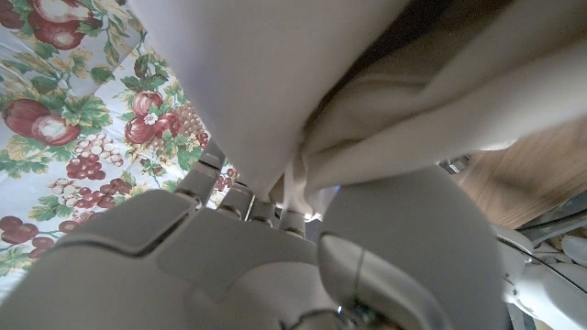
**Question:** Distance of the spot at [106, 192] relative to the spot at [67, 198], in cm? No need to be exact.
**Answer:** My estimate is 6 cm.

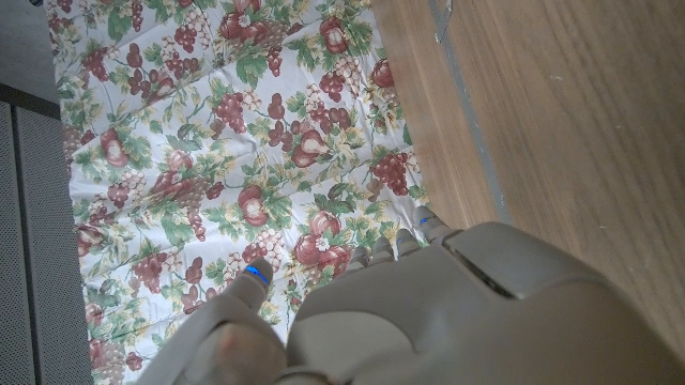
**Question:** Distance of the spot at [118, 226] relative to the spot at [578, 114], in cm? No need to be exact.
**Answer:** My estimate is 81 cm.

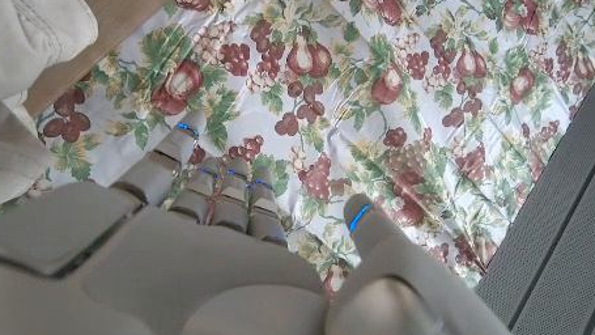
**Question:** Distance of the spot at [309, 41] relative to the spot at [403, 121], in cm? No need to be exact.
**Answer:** My estimate is 24 cm.

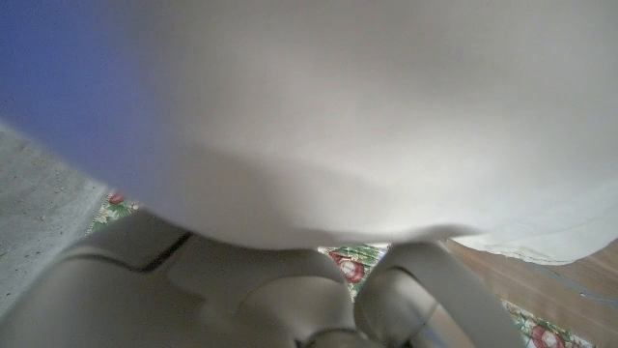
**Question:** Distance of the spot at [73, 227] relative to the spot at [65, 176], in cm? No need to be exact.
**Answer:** My estimate is 12 cm.

